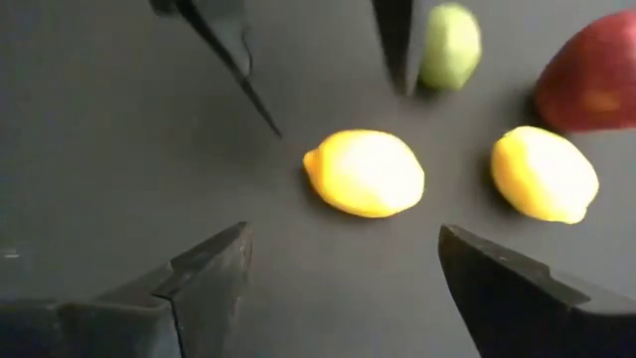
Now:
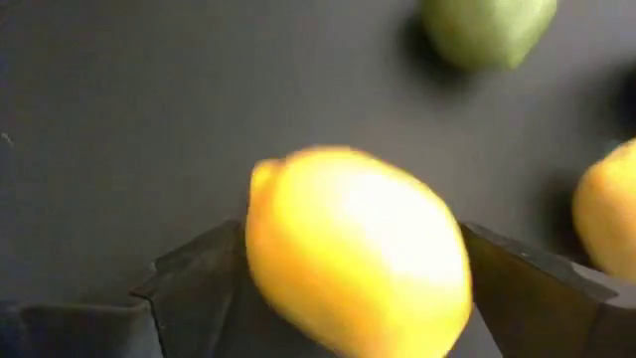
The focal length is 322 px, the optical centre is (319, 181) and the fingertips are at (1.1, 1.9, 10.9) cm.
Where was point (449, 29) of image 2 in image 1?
[427, 69]
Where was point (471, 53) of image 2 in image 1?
[438, 81]
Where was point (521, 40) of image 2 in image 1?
[463, 74]
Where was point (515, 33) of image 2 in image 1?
[460, 70]
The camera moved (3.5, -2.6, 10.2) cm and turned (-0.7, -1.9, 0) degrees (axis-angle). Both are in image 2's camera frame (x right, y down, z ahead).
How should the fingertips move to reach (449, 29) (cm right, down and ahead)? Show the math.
In image 1: (427, 69)
Lens distortion: small
Corrected for the turn = (427, 69) rotated by (0.7, 1.9, 0) degrees = (440, 63)
Disparity in y = 63 - 29 = 34 px
Pixels from centre = 63 - 181 = -118 px
Depth = (focal length * move down - pixels from centre * move ahead) / disparity = (322 * (-2.6) - (-118) * 10.2) / 34 = (-837.2 - (-1203.6)) / 34 = 366.4 / 34 = 10.8 cm
Right of the camera = (x - centre x) * depth / focal length = (449 - 319) * 10.8 / 322 = 4.4 cm
Down from the camera = (y - centre y) * depth / focal length = (29 - 181) * 10.8 / 322 = -5.1 cm
Offset = (right, down, depth) - fingertips = (4.4, -5.1, 10.8) - (1.1, 1.9, 10.9) = (3.3, -7.0, -0.1) cm
Between the fingers? no
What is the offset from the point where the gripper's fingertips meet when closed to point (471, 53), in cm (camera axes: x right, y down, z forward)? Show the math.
In image 1: (438, 81)
Lens distortion: small
Corrected for the turn = (438, 81) rotated by (0.7, 1.9, 0) degrees = (451, 75)
Disparity in y = 75 - 53 = 22 px
Pixels from centre = 75 - 181 = -106 px
Depth = (focal length * move down - pixels from centre * move ahead) / disparity = (322 * (-2.6) - (-106) * 10.2) / 22 = (-837.2 - (-1081.2)) / 22 = 244 / 22 = 11.1 cm
Right of the camera = (x - centre x) * depth / focal length = (471 - 319) * 11.1 / 322 = 5.2 cm
Down from the camera = (y - centre y) * depth / focal length = (53 - 181) * 11.1 / 322 = -4.4 cm
Offset = (right, down, depth) - fingertips = (5.2, -4.4, 11.1) - (1.1, 1.9, 10.9) = (4.1, -6.3, 0.2) cm
Between the fingers? no
